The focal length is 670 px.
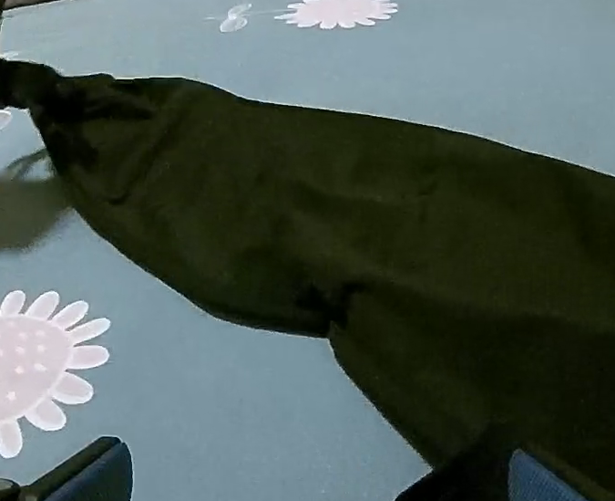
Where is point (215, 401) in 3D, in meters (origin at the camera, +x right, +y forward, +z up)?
(-0.042, 0.306, -0.068)

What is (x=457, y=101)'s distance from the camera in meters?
0.532

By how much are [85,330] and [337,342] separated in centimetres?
14.2

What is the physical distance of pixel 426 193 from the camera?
1.353ft

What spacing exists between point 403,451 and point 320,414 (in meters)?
0.042

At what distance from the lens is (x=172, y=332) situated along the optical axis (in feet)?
1.151

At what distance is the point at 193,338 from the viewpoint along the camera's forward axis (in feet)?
1.131

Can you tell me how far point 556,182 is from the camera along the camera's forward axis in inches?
14.94

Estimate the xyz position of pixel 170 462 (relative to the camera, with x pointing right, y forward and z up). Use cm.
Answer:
(-5.9, 28.1, -9.0)

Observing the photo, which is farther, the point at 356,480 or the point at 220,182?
the point at 220,182

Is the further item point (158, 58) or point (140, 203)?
point (158, 58)

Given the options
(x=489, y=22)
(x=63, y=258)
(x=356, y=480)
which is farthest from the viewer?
(x=489, y=22)

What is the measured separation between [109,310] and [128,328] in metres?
0.023

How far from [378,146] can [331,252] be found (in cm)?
12.3

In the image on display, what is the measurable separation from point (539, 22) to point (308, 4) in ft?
0.967

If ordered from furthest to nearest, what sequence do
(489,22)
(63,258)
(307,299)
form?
(489,22) → (63,258) → (307,299)

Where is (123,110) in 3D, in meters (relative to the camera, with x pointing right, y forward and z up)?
(-0.155, 0.559, 0.118)

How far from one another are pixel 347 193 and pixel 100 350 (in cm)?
18.1

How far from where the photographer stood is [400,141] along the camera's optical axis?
462 mm

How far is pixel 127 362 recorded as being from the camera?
0.336 meters

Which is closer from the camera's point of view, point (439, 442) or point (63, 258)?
point (439, 442)

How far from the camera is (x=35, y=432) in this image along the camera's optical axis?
0.994 feet

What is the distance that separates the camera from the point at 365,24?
73.4cm
